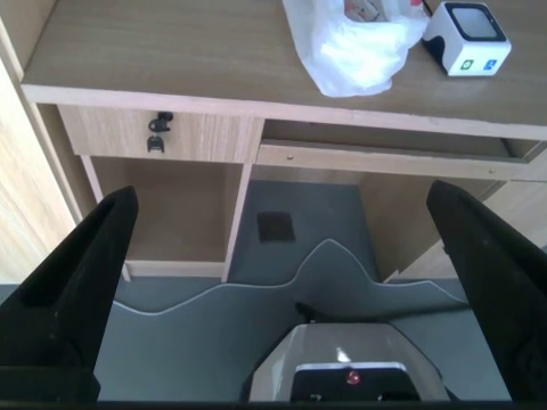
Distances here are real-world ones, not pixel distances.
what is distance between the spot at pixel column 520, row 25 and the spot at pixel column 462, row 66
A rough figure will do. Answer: 28 centimeters.
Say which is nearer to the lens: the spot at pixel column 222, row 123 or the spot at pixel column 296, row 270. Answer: The spot at pixel column 222, row 123.
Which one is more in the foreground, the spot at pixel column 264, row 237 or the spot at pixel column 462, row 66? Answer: The spot at pixel column 462, row 66.
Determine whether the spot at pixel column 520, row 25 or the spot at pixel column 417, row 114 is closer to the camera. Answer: The spot at pixel column 417, row 114.
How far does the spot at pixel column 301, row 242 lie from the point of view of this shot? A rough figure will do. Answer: 114 centimeters.
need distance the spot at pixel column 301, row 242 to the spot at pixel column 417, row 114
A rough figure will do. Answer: 65 centimeters.
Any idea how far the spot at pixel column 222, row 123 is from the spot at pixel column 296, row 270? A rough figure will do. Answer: 65 centimeters.
